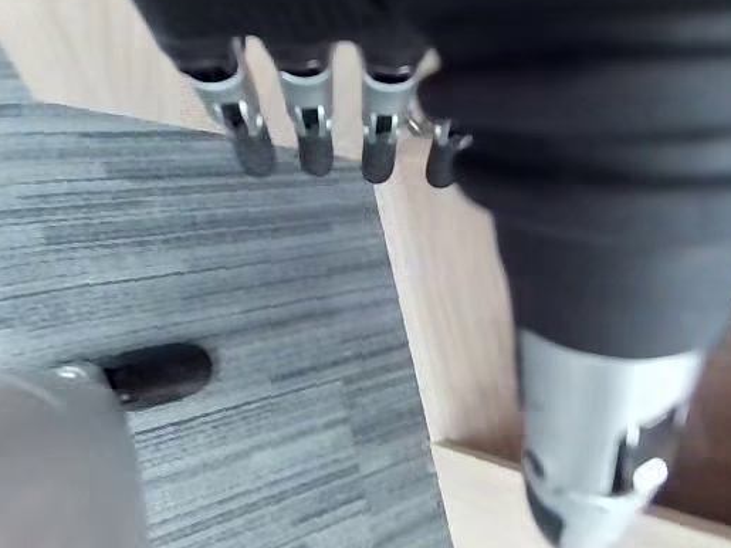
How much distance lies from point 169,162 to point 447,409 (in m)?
0.49

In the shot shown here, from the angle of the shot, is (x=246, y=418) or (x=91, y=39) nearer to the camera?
(x=91, y=39)

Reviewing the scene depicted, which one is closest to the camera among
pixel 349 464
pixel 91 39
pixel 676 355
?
pixel 676 355

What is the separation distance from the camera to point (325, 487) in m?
0.57

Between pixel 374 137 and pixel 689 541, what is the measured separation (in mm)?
349

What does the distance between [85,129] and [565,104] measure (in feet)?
2.07

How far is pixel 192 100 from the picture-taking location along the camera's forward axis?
0.46m

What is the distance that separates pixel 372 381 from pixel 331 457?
11.4 cm

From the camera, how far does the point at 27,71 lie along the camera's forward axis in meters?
0.41

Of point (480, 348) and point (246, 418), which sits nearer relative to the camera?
point (246, 418)

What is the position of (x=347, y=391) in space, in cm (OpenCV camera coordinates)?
(-2.5, 16.3, 60.4)

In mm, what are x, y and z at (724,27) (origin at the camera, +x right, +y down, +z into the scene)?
(31, -21, 35)

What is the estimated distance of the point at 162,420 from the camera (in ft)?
1.69

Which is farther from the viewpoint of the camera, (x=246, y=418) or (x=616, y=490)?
(x=246, y=418)

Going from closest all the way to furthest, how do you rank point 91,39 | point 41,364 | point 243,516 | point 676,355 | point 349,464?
point 676,355, point 91,39, point 41,364, point 243,516, point 349,464

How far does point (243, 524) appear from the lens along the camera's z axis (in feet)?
1.74

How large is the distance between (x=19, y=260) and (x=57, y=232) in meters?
0.05

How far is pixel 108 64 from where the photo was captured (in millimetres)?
396

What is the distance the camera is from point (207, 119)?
1.637ft

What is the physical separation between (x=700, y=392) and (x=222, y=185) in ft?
1.88

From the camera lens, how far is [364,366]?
0.62 m

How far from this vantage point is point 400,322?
2.139 feet

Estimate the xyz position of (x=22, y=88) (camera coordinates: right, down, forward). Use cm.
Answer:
(-40.8, -22.0, 51.3)
